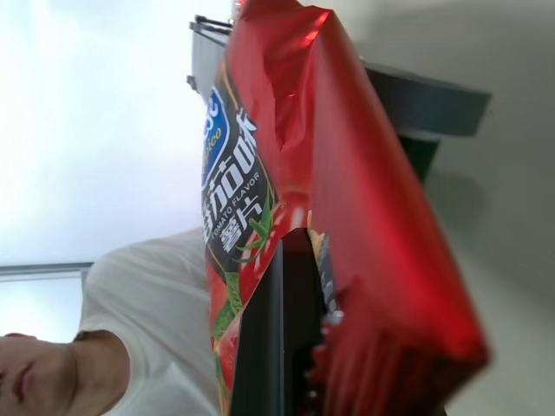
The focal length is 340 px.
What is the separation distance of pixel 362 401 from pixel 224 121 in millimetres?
127

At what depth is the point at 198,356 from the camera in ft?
2.071

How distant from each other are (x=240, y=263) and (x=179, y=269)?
22.54 inches

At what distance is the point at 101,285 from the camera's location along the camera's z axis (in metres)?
0.671

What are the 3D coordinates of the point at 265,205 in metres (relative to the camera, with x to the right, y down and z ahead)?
(-0.004, -0.001, 0.122)

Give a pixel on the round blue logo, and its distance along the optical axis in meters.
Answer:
[213,139], 0.165 meters

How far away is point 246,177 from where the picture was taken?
0.448ft

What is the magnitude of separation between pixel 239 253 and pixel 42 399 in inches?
23.03

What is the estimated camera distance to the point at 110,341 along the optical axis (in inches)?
24.34

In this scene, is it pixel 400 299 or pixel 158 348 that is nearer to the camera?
pixel 400 299

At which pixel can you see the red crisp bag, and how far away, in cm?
[285, 217], 11.0 cm

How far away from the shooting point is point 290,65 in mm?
106

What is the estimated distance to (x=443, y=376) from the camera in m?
0.056

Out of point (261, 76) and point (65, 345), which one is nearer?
point (261, 76)

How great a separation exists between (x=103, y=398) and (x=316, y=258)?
66.0 centimetres

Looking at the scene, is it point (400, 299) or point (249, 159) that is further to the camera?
point (249, 159)

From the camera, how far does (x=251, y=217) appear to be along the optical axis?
0.131 metres

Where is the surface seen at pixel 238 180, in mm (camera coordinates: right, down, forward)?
(-16, -12, 142)

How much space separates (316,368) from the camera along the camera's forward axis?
0.066 m
